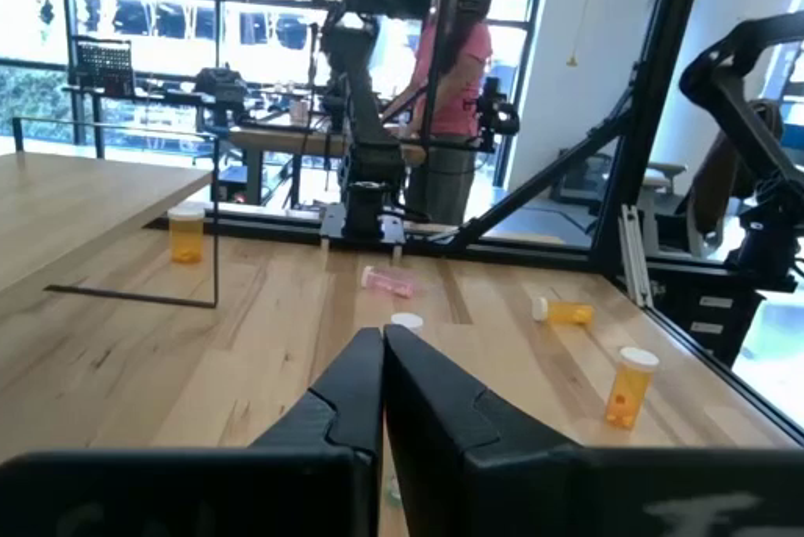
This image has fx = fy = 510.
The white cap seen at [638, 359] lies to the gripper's right.
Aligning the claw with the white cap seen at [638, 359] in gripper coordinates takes 22 cm to the right and 15 cm down.
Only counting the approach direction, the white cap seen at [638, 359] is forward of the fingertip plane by 24 cm.
